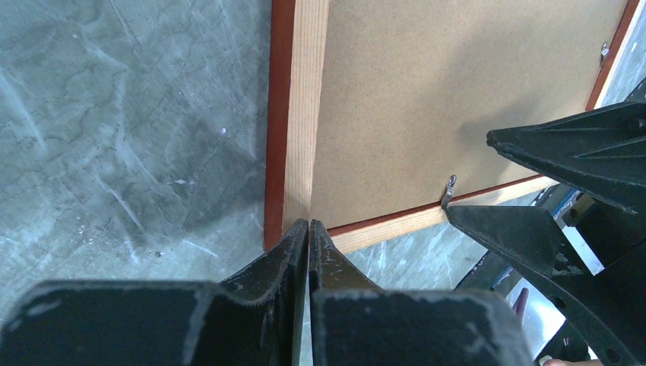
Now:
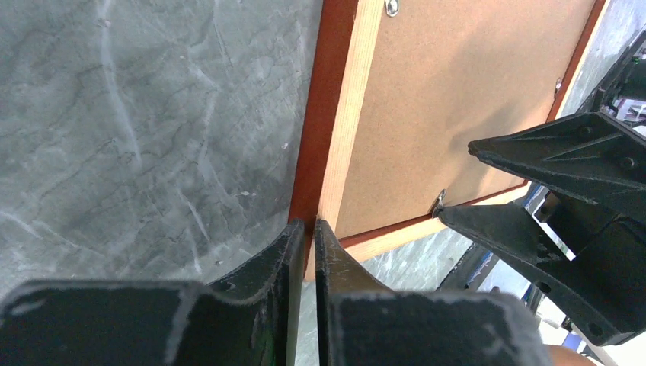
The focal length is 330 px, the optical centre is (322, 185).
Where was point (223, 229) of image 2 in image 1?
[159, 218]
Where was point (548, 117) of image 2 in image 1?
[586, 97]
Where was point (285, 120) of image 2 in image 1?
[218, 103]
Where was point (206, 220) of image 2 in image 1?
[137, 209]
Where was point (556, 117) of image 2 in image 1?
[597, 97]
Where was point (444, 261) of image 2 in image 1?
[459, 261]
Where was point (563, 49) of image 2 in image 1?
[599, 15]
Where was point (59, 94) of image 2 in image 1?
out of view
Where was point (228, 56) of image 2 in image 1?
[133, 34]
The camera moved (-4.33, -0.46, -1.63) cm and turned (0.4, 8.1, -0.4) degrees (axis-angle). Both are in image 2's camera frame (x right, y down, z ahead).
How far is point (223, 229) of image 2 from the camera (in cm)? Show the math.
Same point in image 1: (159, 218)
Lens distortion: small
Without the rotation = (159, 218) rotated by (-0.4, -8.1, 0.4) degrees = (96, 222)
Disparity in x = 96 − 223 = -127 px
Pixels from centre = 96 − 322 = -226 px
Depth = (focal length × move right − pixels from centre × move ahead) / disparity = (330 × (-4.33) − (-226) × (-1.63)) / (-127) = (-1428.9 − 368.38) / (-127) = -1797.28 / (-127) = 14.2 cm
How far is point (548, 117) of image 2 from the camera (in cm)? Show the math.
Same point in image 1: (586, 97)
Lens distortion: small
Without the rotation = (586, 97) rotated by (-0.4, -8.1, 0.4) degrees = (517, 109)
Disparity in x = 517 − 548 = -31 px
Pixels from centre = 517 − 322 = 195 px
Depth = (focal length × move right − pixels from centre × move ahead) / disparity = (330 × (-4.33) − 195 × (-1.63)) / (-31) = (-1428.9 − (-317.85)) / (-31) = -1111.05 / (-31) = 35.8 cm
